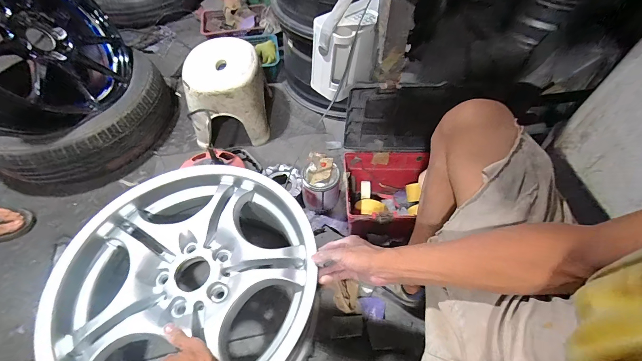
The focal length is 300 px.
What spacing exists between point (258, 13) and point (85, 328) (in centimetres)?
120.8

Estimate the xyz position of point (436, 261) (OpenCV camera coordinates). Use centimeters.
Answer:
(16.1, 11.2, 41.0)

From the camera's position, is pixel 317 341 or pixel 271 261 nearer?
pixel 271 261

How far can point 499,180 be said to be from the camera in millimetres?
411

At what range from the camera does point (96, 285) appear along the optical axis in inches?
21.69

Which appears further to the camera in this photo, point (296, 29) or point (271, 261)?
point (296, 29)

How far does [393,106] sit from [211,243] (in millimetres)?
494

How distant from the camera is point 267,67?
1064mm

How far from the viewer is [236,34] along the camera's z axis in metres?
1.223

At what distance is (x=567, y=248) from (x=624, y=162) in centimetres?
26.3

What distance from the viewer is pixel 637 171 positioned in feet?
1.468

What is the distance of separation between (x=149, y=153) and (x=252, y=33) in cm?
64.0

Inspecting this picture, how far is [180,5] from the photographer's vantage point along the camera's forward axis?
135.4cm

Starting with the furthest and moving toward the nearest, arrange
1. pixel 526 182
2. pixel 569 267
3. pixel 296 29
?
1. pixel 296 29
2. pixel 526 182
3. pixel 569 267

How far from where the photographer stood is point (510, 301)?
38.6 cm

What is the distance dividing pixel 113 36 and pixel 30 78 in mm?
278

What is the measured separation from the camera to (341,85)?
0.657 meters

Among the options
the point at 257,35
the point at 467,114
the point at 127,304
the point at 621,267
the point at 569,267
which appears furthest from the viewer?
the point at 257,35

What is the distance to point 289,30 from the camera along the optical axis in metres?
0.882

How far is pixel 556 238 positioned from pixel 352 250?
26.0cm

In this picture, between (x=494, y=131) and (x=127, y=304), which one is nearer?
(x=494, y=131)

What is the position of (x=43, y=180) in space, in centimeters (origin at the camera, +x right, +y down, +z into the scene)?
(-79.6, 0.1, 84.7)

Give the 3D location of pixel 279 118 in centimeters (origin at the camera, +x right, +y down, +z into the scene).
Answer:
(-14.4, -21.6, 103.8)
